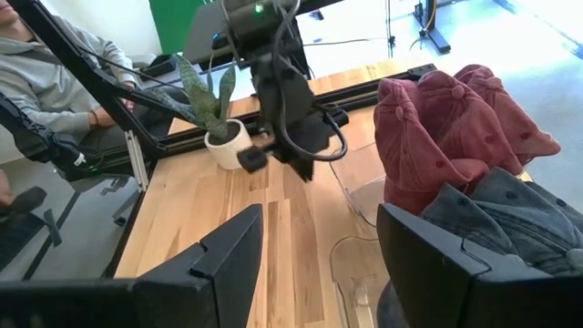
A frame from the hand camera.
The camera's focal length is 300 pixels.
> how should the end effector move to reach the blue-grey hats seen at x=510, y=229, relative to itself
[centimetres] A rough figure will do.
18 to the right, 9 down and 13 forward
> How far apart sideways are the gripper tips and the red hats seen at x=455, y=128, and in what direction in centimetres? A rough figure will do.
19 to the right
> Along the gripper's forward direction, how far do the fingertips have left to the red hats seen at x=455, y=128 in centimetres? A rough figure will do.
27
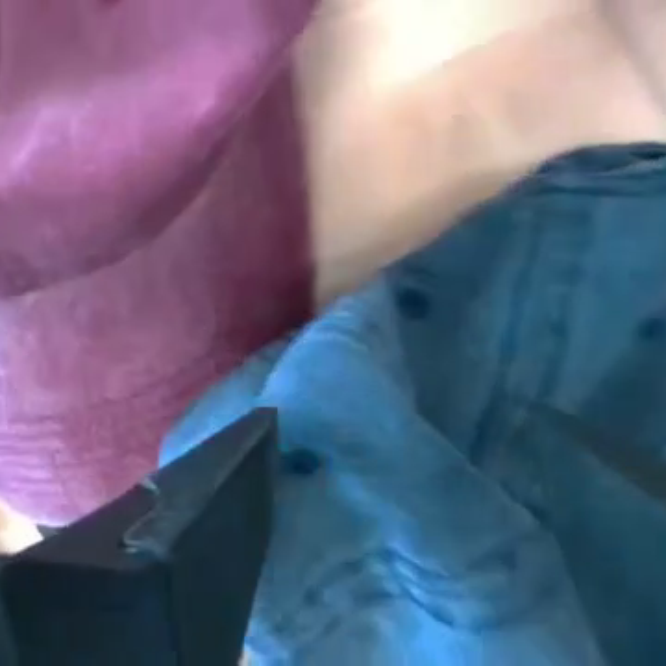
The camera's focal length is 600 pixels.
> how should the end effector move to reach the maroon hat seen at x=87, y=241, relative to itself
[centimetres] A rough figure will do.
7 to the left, 3 up and 4 forward
